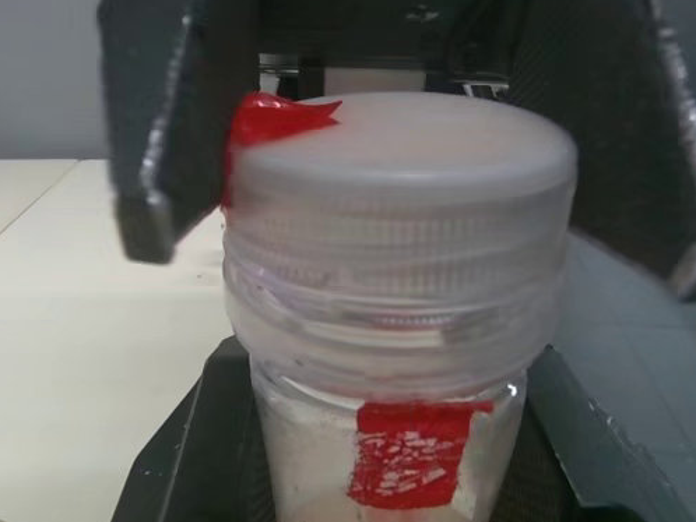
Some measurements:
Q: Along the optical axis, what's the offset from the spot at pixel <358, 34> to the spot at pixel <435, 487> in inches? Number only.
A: -1.7
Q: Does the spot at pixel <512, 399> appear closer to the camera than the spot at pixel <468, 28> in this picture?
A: Yep
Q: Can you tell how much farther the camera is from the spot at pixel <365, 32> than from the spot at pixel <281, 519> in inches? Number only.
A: 1.4
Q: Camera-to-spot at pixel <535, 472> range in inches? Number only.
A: 2.4
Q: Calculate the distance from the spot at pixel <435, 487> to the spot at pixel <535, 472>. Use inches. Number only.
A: 0.5
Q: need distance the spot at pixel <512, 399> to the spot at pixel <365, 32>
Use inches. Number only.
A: 2.8
